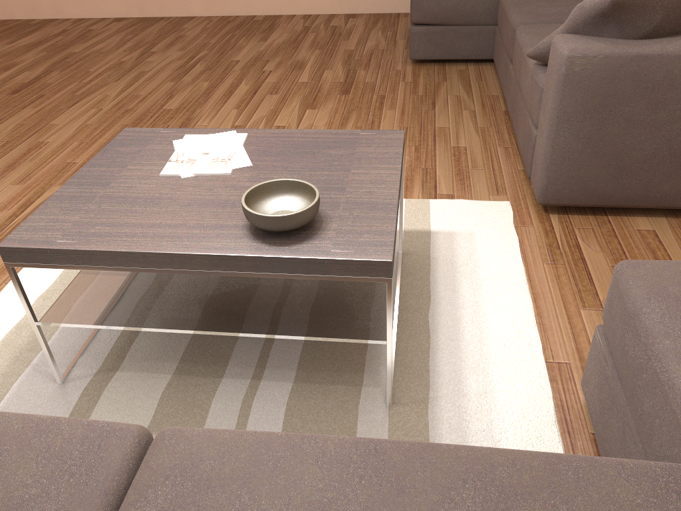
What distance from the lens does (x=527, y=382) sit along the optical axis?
1878mm

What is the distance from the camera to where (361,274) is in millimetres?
1549

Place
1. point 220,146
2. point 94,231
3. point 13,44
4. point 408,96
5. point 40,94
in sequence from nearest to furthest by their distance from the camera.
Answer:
point 94,231 < point 220,146 < point 408,96 < point 40,94 < point 13,44

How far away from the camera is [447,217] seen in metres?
2.74

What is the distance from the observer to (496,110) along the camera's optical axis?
382 cm

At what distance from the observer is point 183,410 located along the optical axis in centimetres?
185

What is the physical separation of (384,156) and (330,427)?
91 centimetres

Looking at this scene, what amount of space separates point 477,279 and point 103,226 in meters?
1.39

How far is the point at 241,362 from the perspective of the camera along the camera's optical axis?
2.02 metres

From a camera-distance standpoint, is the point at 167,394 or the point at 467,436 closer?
the point at 467,436

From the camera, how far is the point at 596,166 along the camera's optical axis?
2.54m

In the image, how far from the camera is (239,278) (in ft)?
6.46

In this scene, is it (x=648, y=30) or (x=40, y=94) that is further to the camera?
(x=40, y=94)

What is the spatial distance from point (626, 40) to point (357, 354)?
1.65 metres

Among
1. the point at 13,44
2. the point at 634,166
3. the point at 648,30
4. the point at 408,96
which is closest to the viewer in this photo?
the point at 648,30

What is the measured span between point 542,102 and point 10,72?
447 centimetres

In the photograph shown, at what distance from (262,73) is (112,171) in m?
2.91

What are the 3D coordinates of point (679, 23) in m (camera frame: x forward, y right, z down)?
(2.34, 1.34, -0.92)

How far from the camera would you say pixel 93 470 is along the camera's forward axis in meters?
1.04

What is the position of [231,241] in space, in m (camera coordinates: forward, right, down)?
(1.62, -0.30, -0.04)

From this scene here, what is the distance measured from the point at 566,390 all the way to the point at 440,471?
1025 mm

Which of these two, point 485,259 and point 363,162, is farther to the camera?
point 485,259

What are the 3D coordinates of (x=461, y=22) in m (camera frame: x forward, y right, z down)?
(4.43, 0.91, -1.75)
